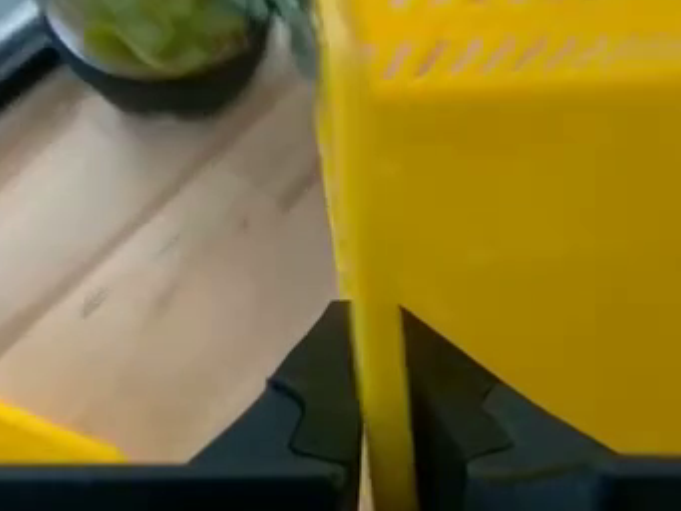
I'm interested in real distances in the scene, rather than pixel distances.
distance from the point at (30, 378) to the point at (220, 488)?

The point at (220, 488) lies at a distance from the point at (30, 378) of about 26 cm.

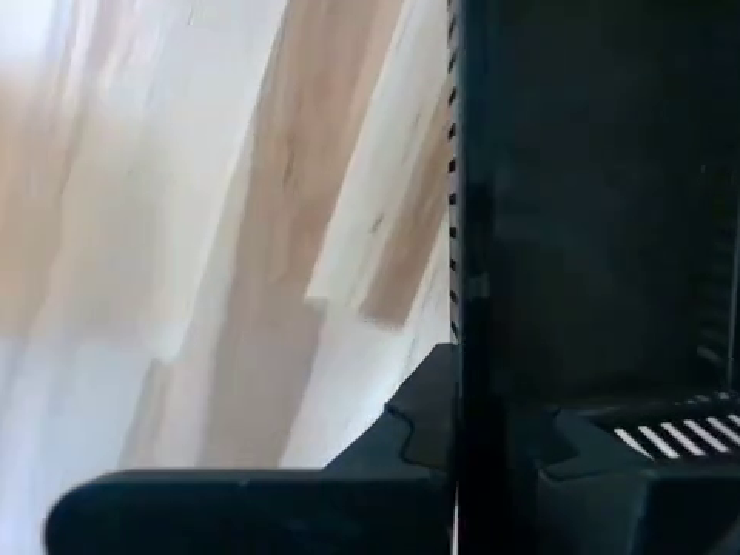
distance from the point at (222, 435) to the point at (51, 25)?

The point at (51, 25) lies at a distance from the point at (222, 435) of about 18 cm.

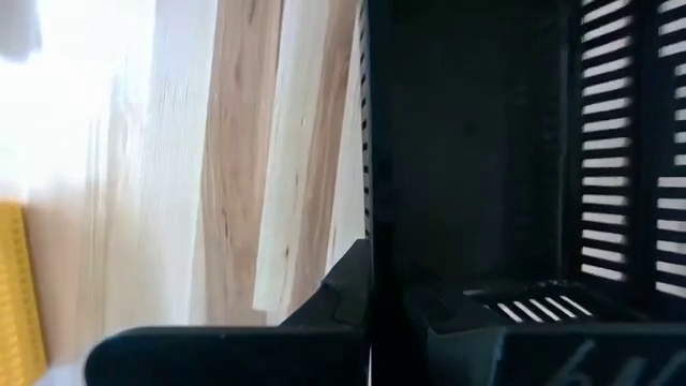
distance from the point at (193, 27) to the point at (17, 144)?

The point at (17, 144) lies at a distance from the point at (193, 27) of about 16 cm.

